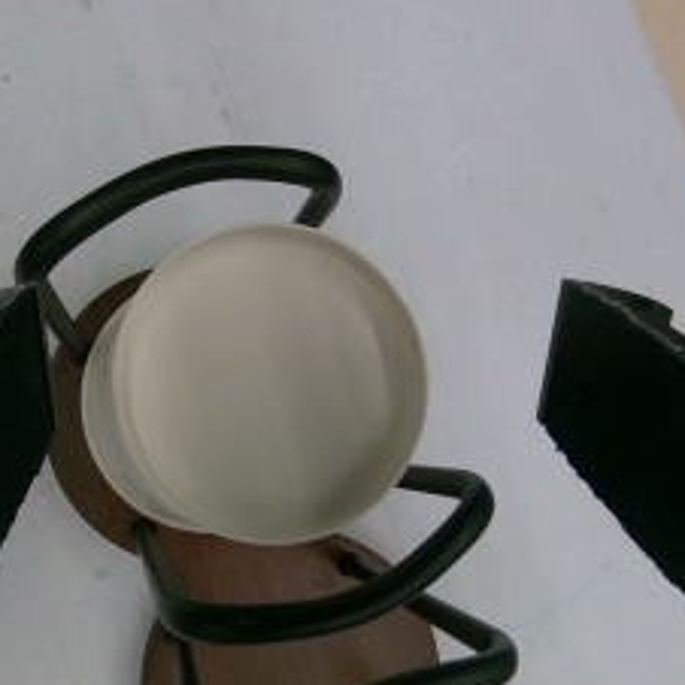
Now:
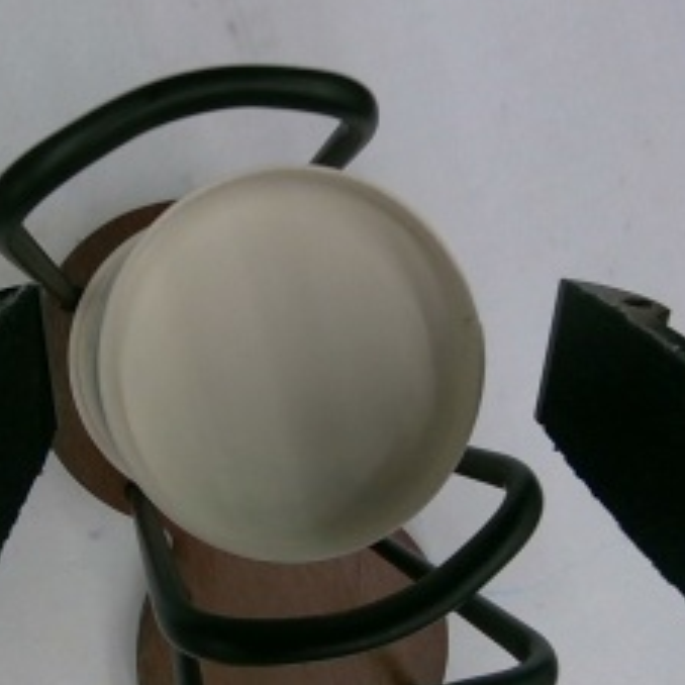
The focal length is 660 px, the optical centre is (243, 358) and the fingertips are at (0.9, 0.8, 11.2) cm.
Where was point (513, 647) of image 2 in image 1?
[477, 643]
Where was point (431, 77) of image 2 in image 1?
[404, 154]
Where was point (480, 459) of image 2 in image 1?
[440, 475]
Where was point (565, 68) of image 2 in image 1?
[524, 144]
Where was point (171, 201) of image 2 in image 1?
[171, 253]
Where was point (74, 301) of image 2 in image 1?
[84, 354]
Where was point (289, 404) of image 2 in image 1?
[270, 414]
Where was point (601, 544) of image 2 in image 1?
[587, 581]
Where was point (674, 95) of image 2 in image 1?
[625, 165]
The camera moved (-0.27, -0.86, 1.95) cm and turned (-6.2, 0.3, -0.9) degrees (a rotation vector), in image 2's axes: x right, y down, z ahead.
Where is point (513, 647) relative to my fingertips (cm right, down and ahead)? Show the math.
Same point in image 1: (477, 643)
Lens distortion: small
Without the rotation = (477, 643) rotated by (6.2, -0.3, 0.9) degrees = (460, 565)
Disparity in y = 565 − 647 = -82 px
Pixels from centre = 565 − 358 = 207 px
Depth = (focal length × move down − pixels from centre × move ahead) ÷ disparity = (660 × (-0.86) − 207 × 1.95) ÷ (-82) = (-567.6 − 403.65) ÷ (-82) = -971.25 ÷ (-82) = 11.8 cm
Right of the camera = (x − centre x) × depth ÷ focal length = (513 − 243) × 11.8 ÷ 660 = 4.8 cm
Down from the camera = (y − centre y) × depth ÷ focal length = (647 − 358) × 11.8 ÷ 660 = 5.2 cm
From the fingertips = (right, down, depth) − fingertips = (4.8, 5.2, 11.8) − (0.9, 0.8, 11.2) = (3.9, 4.4, 0.6) cm
Would closing now pinch that exact spot? no
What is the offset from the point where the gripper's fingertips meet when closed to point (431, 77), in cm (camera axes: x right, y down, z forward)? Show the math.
Same point in image 1: (404, 154)
Lens distortion: small
Without the rotation = (404, 154) rotated by (6.2, -0.3, 0.9) degrees = (411, 76)
Disparity in x = 411 − 431 = -20 px
Pixels from centre = 411 − 243 = 168 px
Depth = (focal length × move right − pixels from centre × move ahead) ÷ disparity = (660 × (-0.27) − 168 × 1.95) ÷ (-20) = (-178.2 − 327.6) ÷ (-20) = -505.8 ÷ (-20) = 25.3 cm
Right of the camera ≈ 7.3 cm
Down from the camera ≈ -10.9 cm
From the fingertips = (right, down, depth) − fingertips = (7.3, -10.9, 25.3) − (0.9, 0.8, 11.2) = (6.4, -11.7, 14.1) cm
Would closing now pinch that exact spot? no
